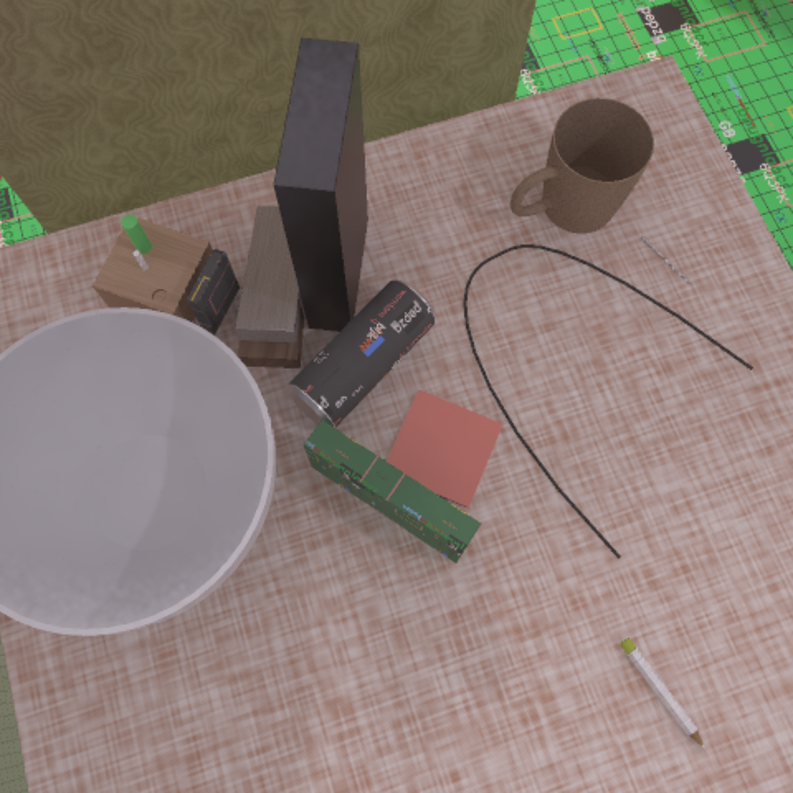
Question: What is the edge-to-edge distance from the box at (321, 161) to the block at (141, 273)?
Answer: 0.09 m

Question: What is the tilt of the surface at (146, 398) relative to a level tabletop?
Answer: 41°

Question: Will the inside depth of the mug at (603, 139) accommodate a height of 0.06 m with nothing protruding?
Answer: Yes

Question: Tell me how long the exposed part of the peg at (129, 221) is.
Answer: 0.04 m

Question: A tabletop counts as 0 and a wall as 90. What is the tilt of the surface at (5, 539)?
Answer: 60°

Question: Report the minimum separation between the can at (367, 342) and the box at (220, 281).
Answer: 0.09 m

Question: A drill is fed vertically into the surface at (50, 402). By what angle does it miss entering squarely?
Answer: 54°

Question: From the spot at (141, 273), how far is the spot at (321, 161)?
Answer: 0.25 m

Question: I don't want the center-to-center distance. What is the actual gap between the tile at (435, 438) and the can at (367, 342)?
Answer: 0.03 m

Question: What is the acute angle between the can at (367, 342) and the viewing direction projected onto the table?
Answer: 41°

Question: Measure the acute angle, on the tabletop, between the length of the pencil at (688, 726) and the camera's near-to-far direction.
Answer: 36°

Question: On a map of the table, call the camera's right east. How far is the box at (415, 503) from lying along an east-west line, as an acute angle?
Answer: 34°

